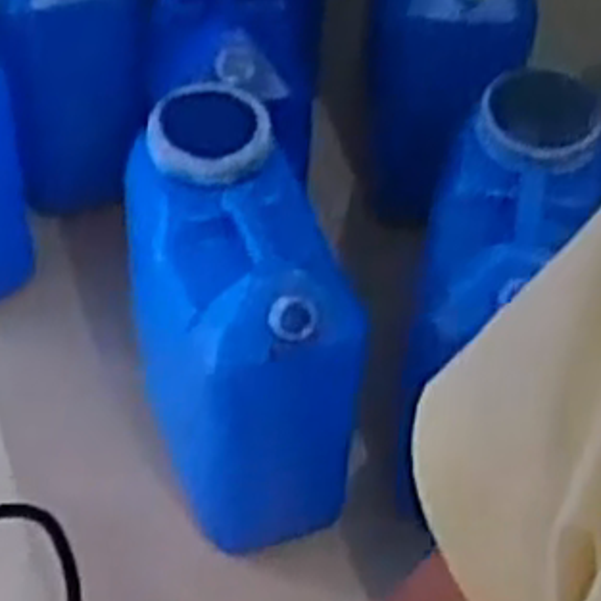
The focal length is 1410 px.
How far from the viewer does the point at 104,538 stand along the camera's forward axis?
1.486 metres

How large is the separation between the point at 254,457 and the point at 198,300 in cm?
19.3

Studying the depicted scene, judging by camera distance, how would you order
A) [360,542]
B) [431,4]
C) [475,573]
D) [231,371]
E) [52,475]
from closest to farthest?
[475,573], [231,371], [52,475], [360,542], [431,4]

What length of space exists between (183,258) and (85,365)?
0.861 ft

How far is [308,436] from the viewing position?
1.458 meters

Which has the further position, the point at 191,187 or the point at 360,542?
the point at 360,542

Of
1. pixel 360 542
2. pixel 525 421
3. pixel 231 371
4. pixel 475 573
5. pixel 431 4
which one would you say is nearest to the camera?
pixel 525 421

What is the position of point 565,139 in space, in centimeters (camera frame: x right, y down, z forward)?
(28.3, -17.3, 152.3)

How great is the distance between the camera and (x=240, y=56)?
5.215 ft

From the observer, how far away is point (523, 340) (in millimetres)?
338

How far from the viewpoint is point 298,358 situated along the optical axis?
4.401 feet

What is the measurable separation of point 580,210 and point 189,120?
42.9 cm

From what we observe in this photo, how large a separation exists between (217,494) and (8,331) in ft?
1.257

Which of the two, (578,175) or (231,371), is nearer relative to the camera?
(231,371)

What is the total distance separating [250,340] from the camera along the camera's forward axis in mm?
1317

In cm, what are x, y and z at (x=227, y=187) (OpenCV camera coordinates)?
(-7.4, -11.5, 142.6)

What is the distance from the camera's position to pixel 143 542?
1.503 metres

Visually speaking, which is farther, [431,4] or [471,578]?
[431,4]

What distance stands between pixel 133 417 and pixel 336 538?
0.913 ft

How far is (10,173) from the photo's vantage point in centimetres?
169.6

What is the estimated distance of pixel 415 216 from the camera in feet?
6.878

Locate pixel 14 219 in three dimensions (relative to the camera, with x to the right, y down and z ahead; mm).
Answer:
(-358, -101, 1746)

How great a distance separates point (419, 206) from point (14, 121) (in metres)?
0.682
